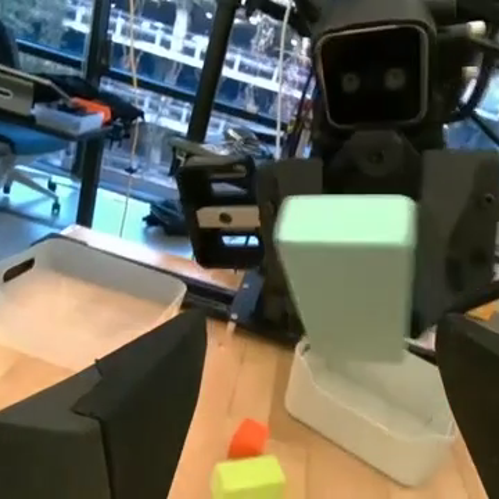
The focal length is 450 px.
[request] In the hand cam, gripper up or down to aim squarely at the lime yellow-green rectangular block?
[reply] Down, as the camera sees it.
[request] What is the remaining forward travel for the fingers to reach the lime yellow-green rectangular block? [centimeters]
[reply] 21.6 cm.
[request] Do I correct left or right to get aligned with the lime yellow-green rectangular block?
[reply] Pretty sure it's left.
